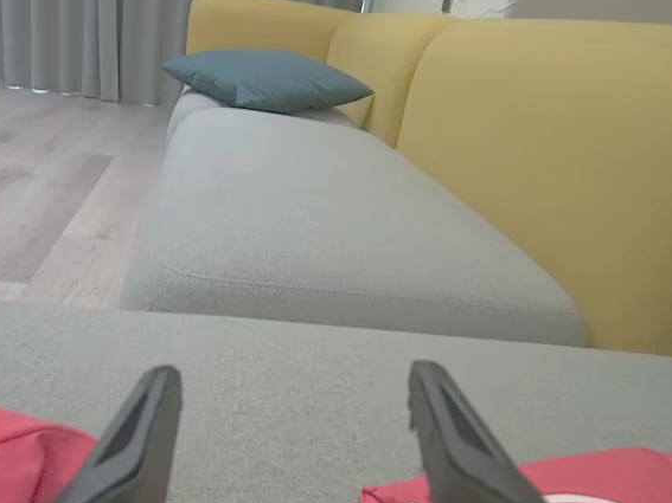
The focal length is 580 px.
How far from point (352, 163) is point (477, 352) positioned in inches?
28.63

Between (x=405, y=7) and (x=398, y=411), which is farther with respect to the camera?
(x=405, y=7)

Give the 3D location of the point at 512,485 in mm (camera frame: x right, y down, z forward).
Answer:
(23, 30, 73)

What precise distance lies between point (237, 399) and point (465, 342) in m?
0.22

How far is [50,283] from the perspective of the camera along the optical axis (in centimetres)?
121.0

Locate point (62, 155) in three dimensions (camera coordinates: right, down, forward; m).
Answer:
(-1.033, -0.363, 2.176)

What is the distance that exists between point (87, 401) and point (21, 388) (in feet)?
0.14

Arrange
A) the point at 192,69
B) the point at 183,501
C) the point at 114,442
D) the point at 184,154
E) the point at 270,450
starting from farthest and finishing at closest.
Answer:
the point at 192,69, the point at 184,154, the point at 270,450, the point at 183,501, the point at 114,442

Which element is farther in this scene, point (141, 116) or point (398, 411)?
point (141, 116)

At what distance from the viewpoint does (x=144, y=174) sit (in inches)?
84.25

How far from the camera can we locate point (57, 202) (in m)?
1.70

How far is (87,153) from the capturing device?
228.0 cm

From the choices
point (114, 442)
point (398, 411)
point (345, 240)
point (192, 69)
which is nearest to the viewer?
point (114, 442)

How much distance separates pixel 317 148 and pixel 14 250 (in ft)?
2.48

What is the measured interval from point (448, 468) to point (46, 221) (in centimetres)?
166.6

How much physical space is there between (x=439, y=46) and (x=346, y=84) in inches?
14.70

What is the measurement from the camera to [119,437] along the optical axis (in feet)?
0.27

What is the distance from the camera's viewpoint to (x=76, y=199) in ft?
5.72

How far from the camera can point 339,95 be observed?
5.926ft

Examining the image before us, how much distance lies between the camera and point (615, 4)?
139.2 centimetres

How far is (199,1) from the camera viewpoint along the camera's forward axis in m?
2.75

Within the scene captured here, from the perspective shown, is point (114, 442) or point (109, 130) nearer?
point (114, 442)

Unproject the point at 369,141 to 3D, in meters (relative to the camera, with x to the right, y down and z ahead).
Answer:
(0.079, -0.266, 1.484)
